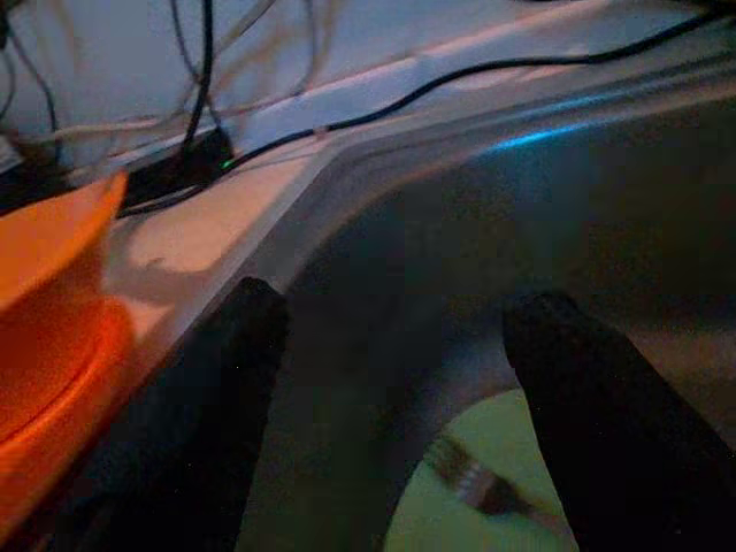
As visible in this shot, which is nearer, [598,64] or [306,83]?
[598,64]

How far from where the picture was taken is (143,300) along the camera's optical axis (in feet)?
0.907

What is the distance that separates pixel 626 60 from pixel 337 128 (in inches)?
8.52

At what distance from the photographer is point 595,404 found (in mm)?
70

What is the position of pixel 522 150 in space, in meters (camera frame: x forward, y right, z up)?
(0.274, 0.093, 0.070)

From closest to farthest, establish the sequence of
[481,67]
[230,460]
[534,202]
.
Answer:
[230,460]
[534,202]
[481,67]

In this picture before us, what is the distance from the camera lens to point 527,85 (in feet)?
1.025

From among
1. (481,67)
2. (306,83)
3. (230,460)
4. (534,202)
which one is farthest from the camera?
(306,83)

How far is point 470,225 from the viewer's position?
0.299 meters

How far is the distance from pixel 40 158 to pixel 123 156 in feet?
0.421

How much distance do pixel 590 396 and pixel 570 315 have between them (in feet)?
0.060

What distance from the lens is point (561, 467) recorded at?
0.079m

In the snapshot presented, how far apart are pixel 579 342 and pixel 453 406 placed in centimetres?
26.0

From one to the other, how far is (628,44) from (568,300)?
0.910 ft

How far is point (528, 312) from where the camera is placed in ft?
0.312

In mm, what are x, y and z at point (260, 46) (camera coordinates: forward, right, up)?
(386, -90, 187)

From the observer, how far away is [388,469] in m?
0.292

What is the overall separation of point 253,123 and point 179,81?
76 mm

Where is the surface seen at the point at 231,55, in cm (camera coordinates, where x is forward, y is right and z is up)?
(39.6, -11.7, 18.3)

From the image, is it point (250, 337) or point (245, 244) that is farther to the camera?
point (245, 244)

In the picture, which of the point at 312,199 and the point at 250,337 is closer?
the point at 250,337

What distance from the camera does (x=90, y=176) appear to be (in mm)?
541

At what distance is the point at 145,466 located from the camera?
56 millimetres
